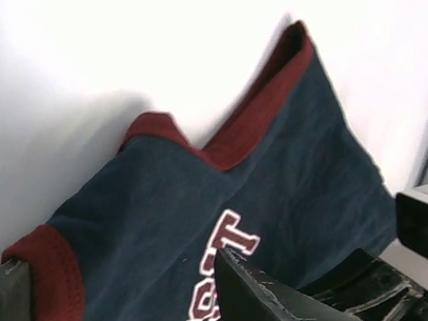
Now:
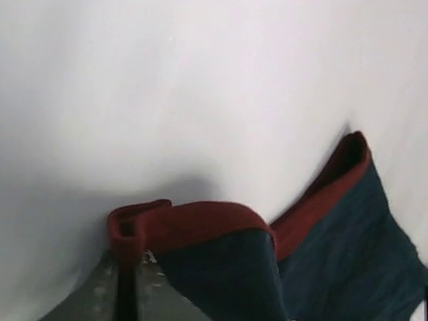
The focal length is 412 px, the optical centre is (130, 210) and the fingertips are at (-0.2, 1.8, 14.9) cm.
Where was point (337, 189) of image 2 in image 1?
[283, 83]
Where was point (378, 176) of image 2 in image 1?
[325, 75]
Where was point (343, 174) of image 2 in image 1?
[288, 67]
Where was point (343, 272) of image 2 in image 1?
[303, 185]
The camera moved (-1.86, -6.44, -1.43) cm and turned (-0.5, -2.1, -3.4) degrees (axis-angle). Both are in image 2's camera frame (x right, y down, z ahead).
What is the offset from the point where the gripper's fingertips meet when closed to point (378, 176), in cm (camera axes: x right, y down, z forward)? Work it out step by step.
Match in image 1: (325, 75)
Lens distortion: small
Without the rotation = (325, 75) rotated by (0.5, 2.1, 3.4) degrees = (352, 81)
Parallax in y = 81 - 176 = -95 px
Pixels from centre = 81 - 210 = -129 px
Depth = (focal length * move down - pixels from centre * move ahead) / parallax = (412 * (-6.44) - (-129) * (-1.43)) / (-95) = (-2653.28 - 184.47) / (-95) = -2837.75 / (-95) = 29.9 cm
Right of the camera ≈ 18.2 cm
Down from the camera ≈ -2.5 cm
Offset = (right, down, depth) - fingertips = (18.2, -2.5, 29.9) - (-0.2, 1.8, 14.9) = (18.4, -4.3, 15.0) cm
Would the fingertips close on that exact spot? no
